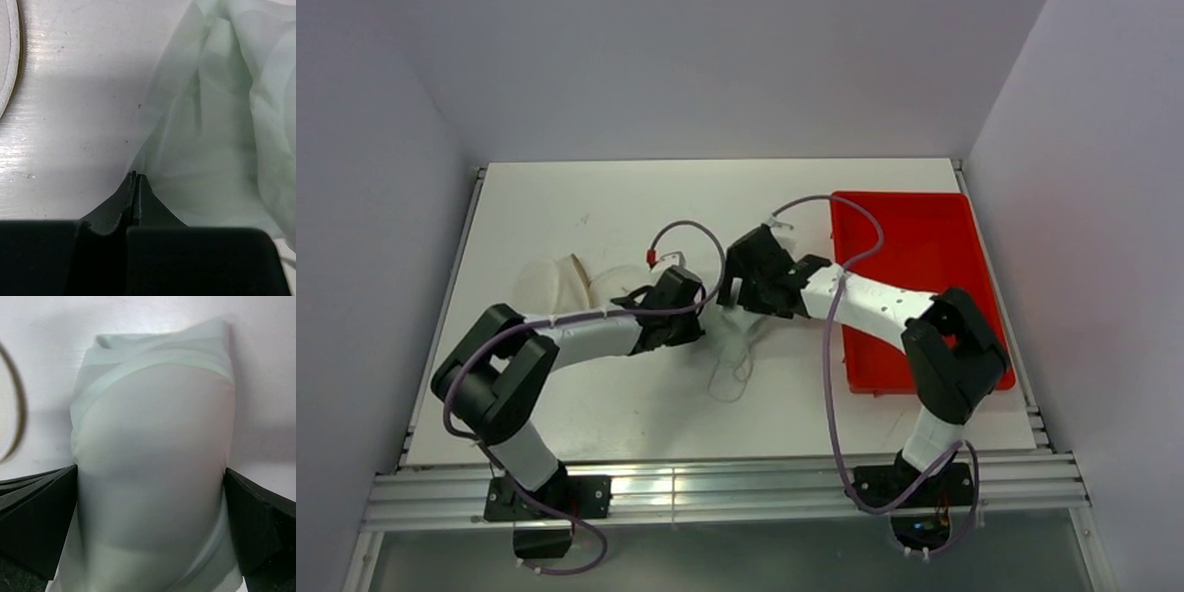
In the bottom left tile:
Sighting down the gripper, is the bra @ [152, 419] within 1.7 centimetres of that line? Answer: no
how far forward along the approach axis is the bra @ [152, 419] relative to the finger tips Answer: Something like 1.1 centimetres.
